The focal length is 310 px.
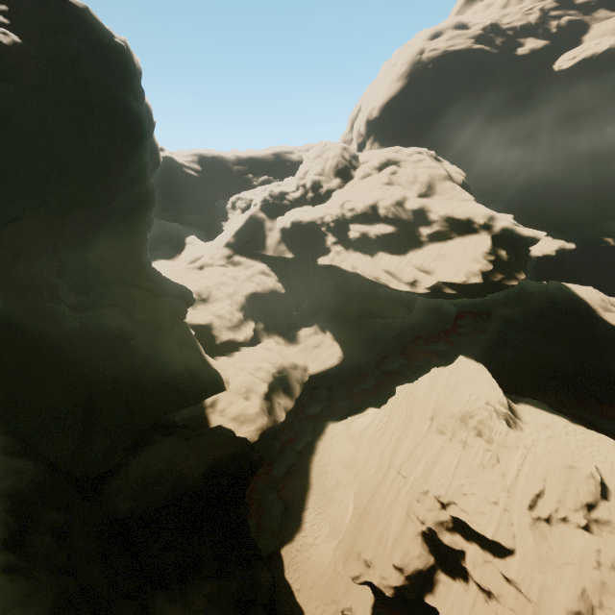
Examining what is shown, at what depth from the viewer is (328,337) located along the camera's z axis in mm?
36156

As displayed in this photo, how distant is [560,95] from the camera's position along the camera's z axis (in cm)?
5712

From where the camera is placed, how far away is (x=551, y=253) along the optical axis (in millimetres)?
49656

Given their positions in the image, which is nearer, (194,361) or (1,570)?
(1,570)

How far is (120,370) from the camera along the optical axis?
15.6m

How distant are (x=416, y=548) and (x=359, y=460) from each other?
932 cm

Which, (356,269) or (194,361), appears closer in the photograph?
(194,361)

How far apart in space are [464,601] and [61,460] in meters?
18.9

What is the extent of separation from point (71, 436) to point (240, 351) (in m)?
17.8

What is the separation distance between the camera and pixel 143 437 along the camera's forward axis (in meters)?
15.9

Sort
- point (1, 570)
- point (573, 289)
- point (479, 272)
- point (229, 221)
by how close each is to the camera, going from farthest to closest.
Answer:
point (229, 221) > point (573, 289) > point (479, 272) > point (1, 570)

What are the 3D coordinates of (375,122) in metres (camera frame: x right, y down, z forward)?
(17.23, -47.03, 78.19)

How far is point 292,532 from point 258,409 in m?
8.72

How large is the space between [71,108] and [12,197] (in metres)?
5.73

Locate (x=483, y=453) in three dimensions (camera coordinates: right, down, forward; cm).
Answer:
(1031, 851, 1798)

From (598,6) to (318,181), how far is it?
70928mm

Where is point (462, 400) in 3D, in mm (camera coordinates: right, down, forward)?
(10354, 6187, 20516)

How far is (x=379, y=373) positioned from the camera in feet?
123

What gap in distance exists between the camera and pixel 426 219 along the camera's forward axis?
32.7m

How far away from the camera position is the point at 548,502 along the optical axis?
15500mm

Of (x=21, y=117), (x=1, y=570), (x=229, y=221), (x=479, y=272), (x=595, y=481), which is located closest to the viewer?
(x=1, y=570)

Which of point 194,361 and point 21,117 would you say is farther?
point 194,361

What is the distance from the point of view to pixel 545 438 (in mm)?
19219
